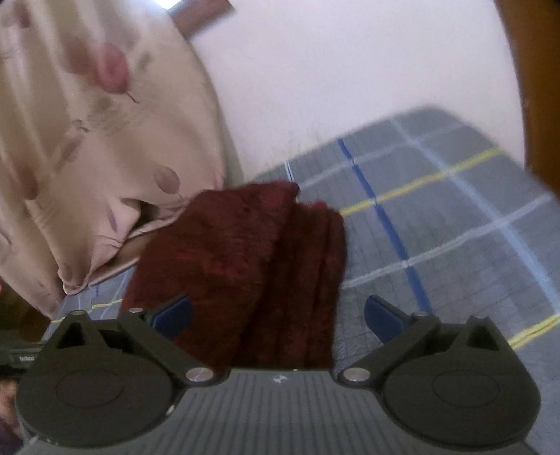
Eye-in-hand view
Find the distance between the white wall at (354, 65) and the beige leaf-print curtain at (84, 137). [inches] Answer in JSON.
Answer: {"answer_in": 20.8}
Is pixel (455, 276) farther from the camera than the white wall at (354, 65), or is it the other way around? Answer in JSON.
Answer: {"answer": "white wall at (354, 65)"}
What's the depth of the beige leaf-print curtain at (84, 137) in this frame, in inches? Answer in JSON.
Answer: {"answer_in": 16.1}
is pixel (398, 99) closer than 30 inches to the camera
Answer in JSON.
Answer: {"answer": true}
